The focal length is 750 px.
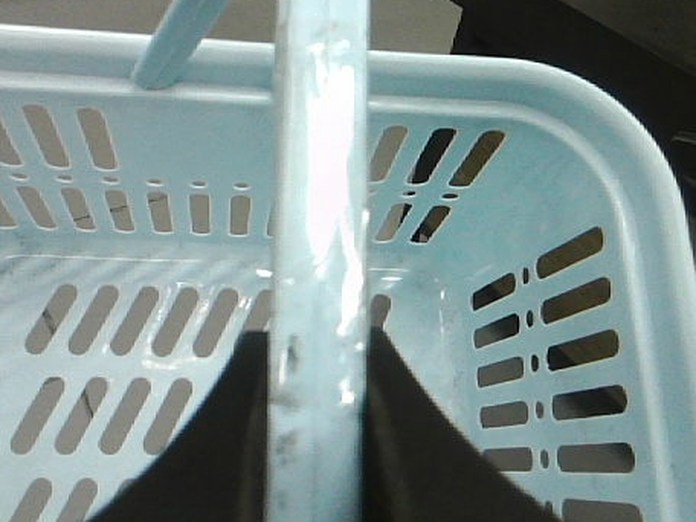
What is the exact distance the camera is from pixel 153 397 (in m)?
0.329

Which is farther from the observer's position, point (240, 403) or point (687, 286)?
point (687, 286)

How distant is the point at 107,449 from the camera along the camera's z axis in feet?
1.055

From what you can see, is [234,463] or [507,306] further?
[507,306]

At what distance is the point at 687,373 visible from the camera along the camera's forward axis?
0.694 ft

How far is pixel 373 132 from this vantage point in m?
0.248

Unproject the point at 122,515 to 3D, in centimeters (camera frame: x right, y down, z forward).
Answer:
(-2.1, 2.3, 7.1)

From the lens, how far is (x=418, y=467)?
8.3 centimetres

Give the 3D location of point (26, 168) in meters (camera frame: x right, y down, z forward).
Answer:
(-0.121, -0.034, 0.277)

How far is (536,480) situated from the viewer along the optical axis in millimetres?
279

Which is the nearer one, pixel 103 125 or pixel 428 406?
pixel 428 406

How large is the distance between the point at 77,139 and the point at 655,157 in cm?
18.8

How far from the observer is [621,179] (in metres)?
0.232

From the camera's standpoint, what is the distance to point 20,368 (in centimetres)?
31.9

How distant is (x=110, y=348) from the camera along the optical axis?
33.1cm

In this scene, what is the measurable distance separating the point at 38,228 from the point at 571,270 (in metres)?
0.217

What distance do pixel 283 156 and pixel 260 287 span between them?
25.4 centimetres

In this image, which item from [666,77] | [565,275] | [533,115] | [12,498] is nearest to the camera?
[533,115]

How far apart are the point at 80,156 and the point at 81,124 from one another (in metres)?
0.016

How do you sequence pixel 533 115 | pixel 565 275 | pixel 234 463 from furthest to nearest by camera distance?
pixel 565 275 → pixel 533 115 → pixel 234 463

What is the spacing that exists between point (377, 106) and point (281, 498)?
0.159 m

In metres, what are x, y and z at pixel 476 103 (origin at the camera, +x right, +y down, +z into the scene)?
(0.040, -0.049, 0.235)

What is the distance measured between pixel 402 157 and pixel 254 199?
0.073 meters
